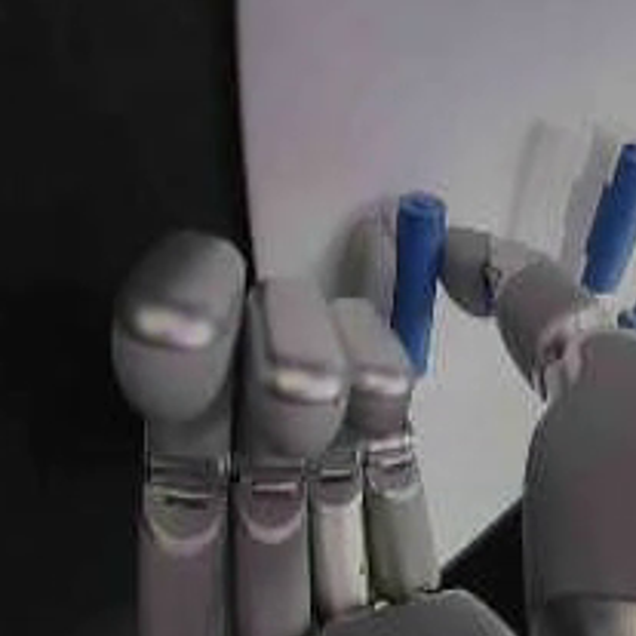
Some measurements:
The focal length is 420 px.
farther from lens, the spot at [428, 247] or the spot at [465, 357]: the spot at [465, 357]
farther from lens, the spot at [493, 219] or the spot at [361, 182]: the spot at [493, 219]
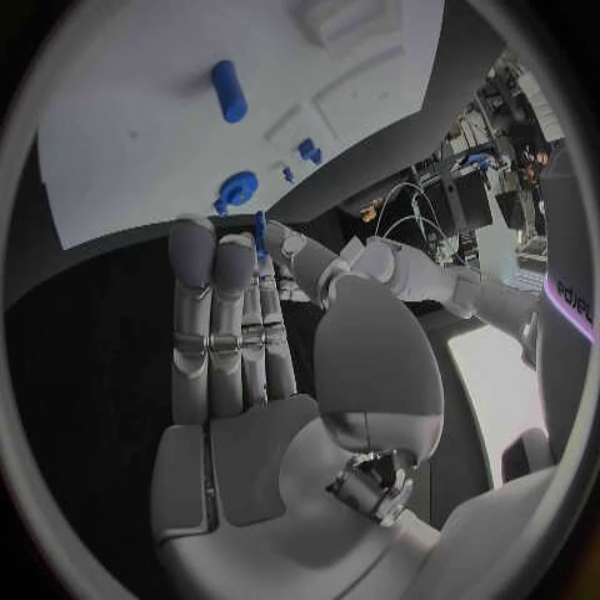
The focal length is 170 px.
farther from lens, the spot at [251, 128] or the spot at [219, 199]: the spot at [219, 199]
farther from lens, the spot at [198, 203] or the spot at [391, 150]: the spot at [391, 150]
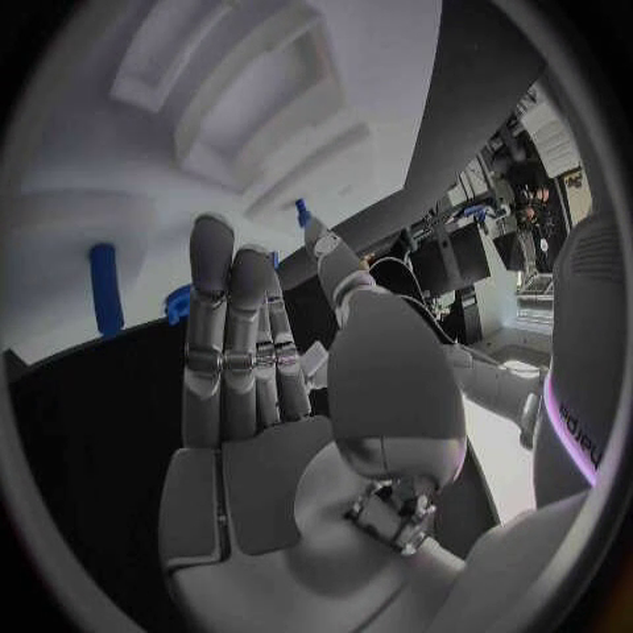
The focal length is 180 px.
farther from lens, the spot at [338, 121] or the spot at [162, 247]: the spot at [162, 247]
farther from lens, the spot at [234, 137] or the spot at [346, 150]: the spot at [346, 150]
